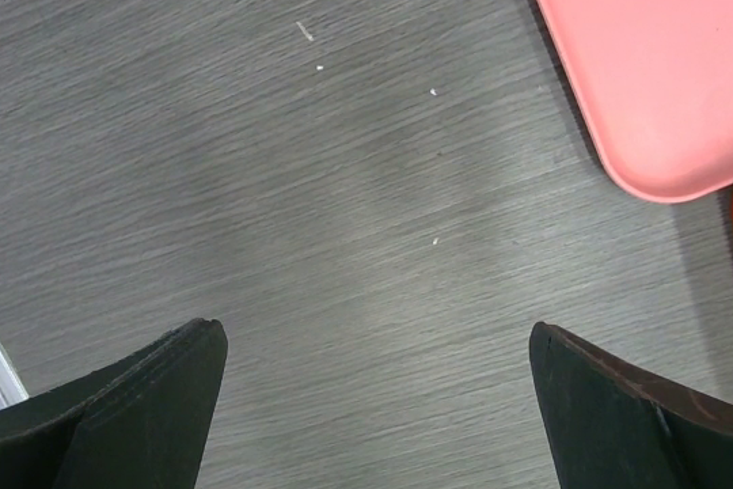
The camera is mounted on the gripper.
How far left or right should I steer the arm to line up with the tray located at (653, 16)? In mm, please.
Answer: right by 121
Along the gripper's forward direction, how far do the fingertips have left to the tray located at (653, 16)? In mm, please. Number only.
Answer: 148
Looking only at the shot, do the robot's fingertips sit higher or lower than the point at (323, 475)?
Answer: higher
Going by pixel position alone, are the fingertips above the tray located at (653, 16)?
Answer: no
